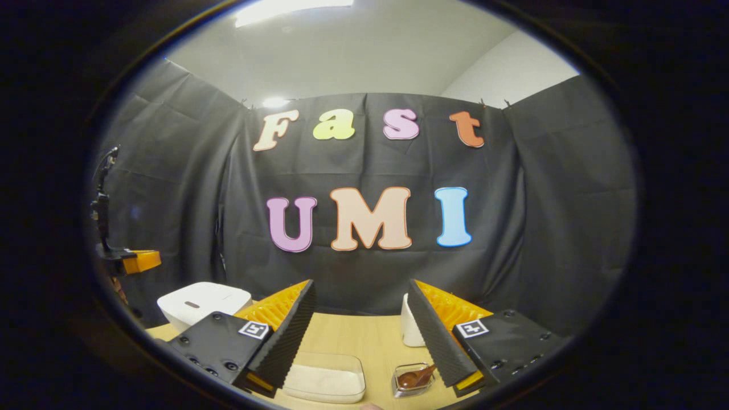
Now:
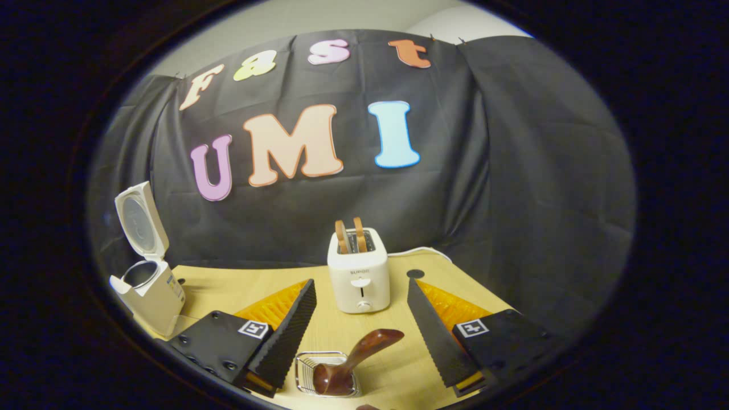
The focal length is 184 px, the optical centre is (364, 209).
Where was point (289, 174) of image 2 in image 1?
[367, 245]
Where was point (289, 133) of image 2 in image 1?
[371, 210]
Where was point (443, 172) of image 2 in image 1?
[487, 249]
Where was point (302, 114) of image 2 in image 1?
[382, 194]
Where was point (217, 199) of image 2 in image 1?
[292, 250]
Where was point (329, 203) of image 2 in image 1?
[396, 271]
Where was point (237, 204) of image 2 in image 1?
[311, 258]
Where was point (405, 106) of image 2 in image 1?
[464, 192]
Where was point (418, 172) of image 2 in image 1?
[468, 250]
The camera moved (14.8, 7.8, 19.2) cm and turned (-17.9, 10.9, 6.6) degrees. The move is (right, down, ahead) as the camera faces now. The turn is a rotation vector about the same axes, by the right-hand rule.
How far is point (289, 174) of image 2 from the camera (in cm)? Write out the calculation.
Same point in image 1: (367, 245)
Lens distortion: too large to triangulate
Depth ≈ 65.8 cm
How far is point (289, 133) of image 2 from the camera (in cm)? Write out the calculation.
Same point in image 1: (371, 210)
Lens distortion: too large to triangulate
Depth ≈ 62.3 cm
